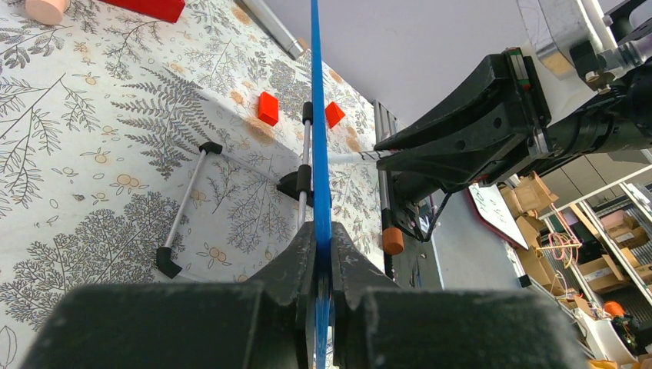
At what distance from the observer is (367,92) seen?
82.2 centimetres

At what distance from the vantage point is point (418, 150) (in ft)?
0.867

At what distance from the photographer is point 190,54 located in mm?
426

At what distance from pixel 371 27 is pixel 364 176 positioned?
1.196ft

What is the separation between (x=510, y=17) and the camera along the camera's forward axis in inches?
27.18

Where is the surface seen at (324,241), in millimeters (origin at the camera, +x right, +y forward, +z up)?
(-1, 119, -19)

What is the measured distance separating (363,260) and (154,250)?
220mm

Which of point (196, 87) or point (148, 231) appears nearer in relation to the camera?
point (148, 231)

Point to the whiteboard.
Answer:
[317, 115]

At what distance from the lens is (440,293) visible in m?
0.033

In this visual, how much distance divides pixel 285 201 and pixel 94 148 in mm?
197

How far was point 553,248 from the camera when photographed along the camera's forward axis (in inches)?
123.56

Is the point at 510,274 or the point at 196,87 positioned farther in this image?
the point at 510,274

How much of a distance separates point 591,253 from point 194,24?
177.22 inches

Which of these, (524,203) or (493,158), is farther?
(524,203)

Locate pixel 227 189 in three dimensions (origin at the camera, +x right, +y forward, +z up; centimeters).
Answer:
(-10.4, 34.4, -0.1)

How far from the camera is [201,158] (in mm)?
340

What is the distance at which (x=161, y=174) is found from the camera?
299 millimetres
